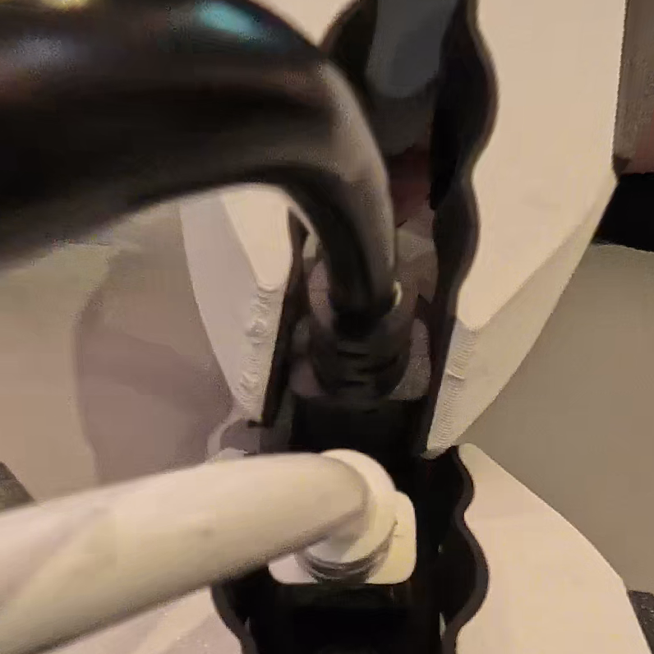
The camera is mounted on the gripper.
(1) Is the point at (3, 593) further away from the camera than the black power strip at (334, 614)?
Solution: nope
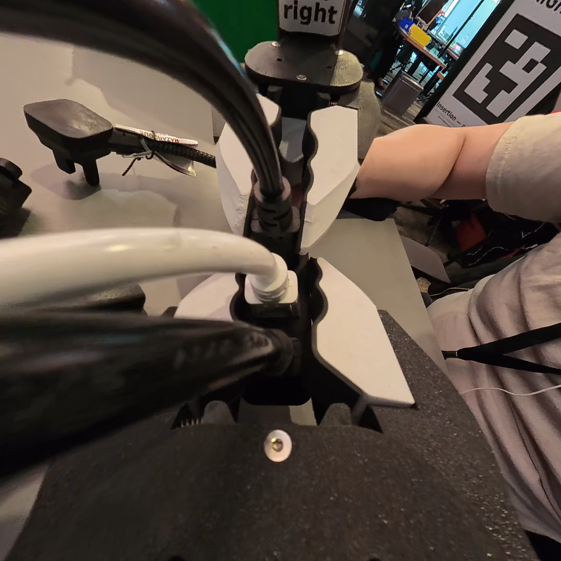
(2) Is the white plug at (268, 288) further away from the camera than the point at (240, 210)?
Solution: nope
